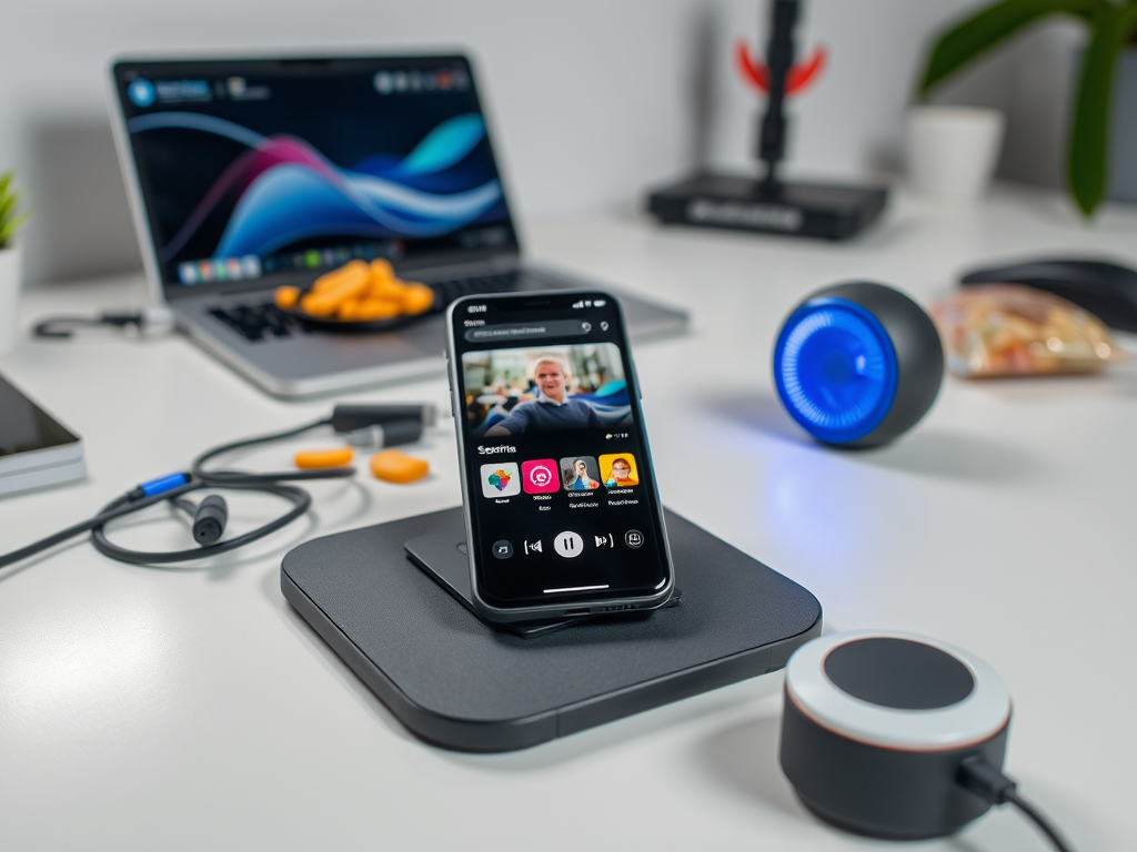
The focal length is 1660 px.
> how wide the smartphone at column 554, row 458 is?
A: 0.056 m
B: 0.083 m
B
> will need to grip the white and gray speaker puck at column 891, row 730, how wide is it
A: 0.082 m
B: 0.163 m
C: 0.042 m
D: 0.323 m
A
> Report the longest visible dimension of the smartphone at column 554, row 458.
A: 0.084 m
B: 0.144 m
B
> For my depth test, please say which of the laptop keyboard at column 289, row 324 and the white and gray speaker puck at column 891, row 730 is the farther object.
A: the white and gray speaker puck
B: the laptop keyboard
B
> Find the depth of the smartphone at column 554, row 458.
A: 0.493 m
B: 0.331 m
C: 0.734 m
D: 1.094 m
C
